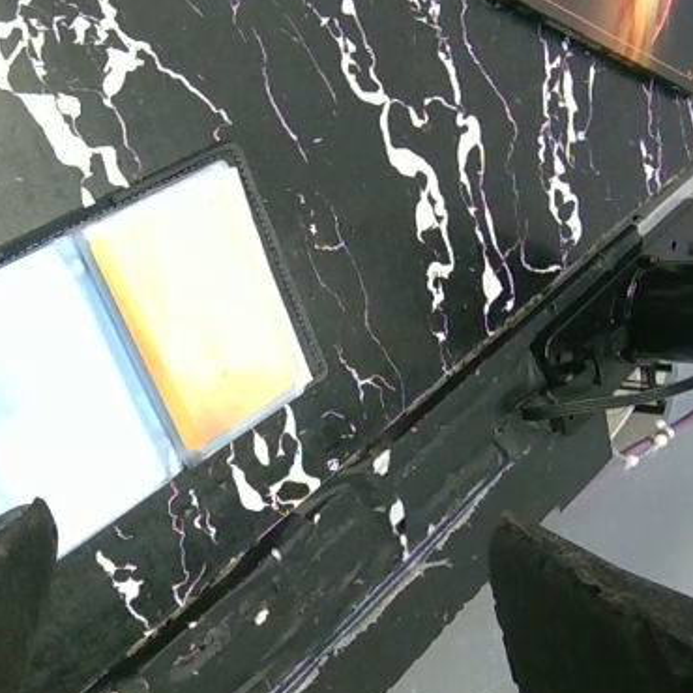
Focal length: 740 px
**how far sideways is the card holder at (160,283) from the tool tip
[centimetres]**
4.1 left

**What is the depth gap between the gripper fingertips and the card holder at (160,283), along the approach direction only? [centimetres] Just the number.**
12.6

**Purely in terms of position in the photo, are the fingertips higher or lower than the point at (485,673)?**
Higher.

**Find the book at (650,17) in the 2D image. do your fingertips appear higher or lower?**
Lower.

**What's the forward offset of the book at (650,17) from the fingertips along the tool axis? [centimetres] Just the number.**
37.2

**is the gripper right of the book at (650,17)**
Nope.

